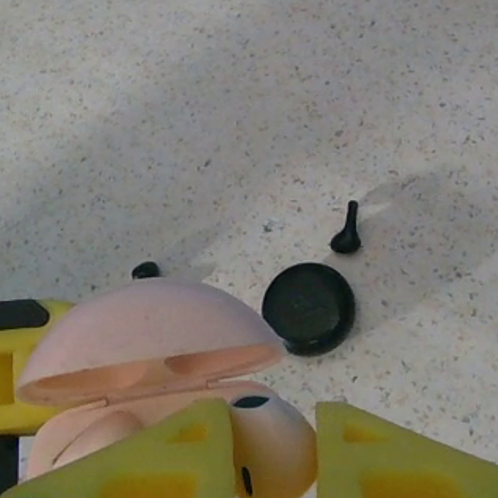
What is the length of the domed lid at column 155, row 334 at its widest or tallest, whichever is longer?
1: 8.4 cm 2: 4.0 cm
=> 2: 4.0 cm
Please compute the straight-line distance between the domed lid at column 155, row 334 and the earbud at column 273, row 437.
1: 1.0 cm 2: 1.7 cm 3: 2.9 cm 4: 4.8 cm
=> 3: 2.9 cm
